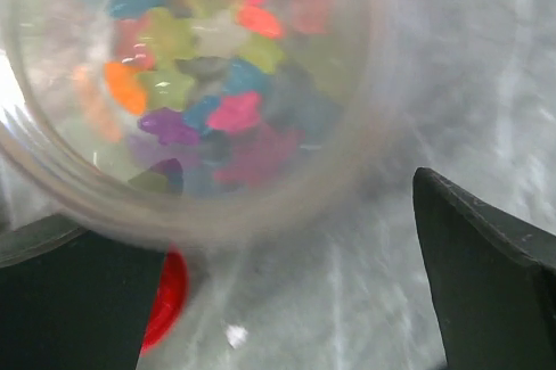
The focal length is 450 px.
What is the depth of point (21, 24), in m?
0.161
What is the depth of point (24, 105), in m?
0.164
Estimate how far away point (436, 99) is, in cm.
21.0
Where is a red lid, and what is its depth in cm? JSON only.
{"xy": [171, 296], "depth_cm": 17.8}
